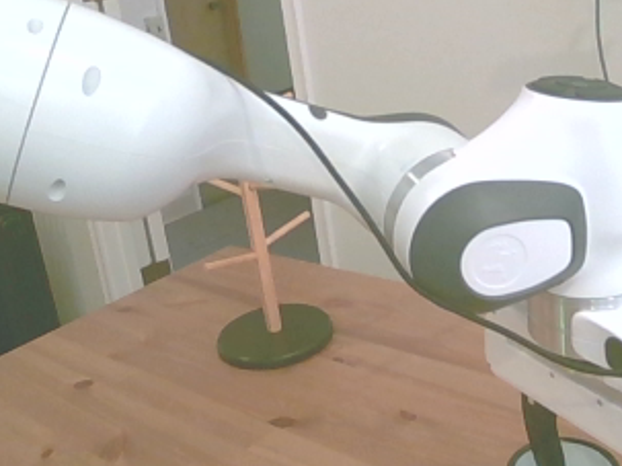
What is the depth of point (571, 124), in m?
0.476
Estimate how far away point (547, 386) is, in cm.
59.7
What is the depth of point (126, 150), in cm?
38.6
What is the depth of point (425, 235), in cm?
46.3
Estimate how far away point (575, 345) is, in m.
0.523
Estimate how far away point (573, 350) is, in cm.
52.6
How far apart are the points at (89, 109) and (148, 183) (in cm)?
4.9
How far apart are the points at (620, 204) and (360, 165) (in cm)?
17.3
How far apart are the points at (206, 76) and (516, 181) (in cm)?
18.4
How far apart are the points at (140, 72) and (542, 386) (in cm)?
38.4
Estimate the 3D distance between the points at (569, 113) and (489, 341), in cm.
24.0
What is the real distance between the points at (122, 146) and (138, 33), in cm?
6.1
